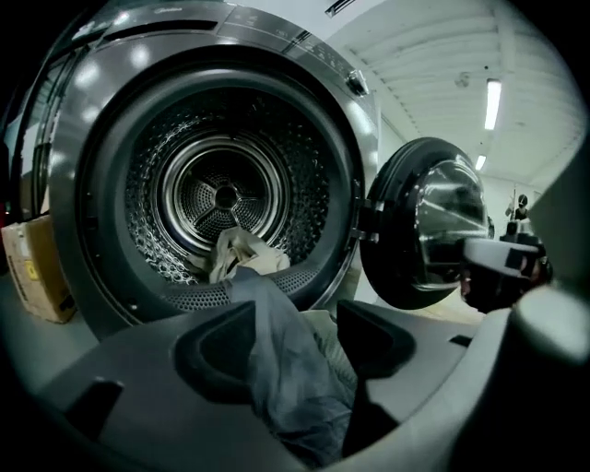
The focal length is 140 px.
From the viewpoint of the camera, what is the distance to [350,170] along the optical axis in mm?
253

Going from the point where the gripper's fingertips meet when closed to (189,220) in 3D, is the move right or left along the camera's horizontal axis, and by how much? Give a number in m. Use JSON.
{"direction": "left", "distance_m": 0.442}

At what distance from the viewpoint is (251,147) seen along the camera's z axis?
0.520 meters

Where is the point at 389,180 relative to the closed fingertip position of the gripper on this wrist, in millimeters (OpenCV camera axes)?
(174, -161, 120)

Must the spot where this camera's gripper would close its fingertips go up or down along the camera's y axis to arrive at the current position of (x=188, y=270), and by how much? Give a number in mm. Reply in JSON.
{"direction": "down", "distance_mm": 75}

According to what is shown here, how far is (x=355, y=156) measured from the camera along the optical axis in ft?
0.810

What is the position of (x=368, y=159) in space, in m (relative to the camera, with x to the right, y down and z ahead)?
(0.158, -0.165, 0.262)

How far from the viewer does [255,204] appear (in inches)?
24.56

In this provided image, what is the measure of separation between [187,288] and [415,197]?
17.36 inches

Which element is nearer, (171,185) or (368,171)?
(368,171)

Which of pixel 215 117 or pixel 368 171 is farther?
pixel 215 117

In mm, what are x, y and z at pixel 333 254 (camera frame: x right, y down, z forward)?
(81, 43, 293)

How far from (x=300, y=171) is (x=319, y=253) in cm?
37.7

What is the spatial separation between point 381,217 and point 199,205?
2.034ft

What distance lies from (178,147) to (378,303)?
1.137m

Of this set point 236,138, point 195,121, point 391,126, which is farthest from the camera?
point 391,126

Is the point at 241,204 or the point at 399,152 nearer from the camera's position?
the point at 399,152

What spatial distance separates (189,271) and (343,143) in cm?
60.2

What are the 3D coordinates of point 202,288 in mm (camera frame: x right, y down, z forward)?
(-159, 90, 203)

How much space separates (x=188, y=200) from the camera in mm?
468

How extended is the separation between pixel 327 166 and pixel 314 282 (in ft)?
0.808

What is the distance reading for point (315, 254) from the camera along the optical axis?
0.326 meters

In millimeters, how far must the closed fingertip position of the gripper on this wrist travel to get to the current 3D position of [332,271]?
205

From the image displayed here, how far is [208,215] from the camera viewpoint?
0.525 m

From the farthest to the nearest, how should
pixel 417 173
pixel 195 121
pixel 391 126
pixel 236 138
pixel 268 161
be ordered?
pixel 391 126
pixel 268 161
pixel 236 138
pixel 195 121
pixel 417 173

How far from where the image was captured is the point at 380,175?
243 millimetres

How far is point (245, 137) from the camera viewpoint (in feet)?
1.606
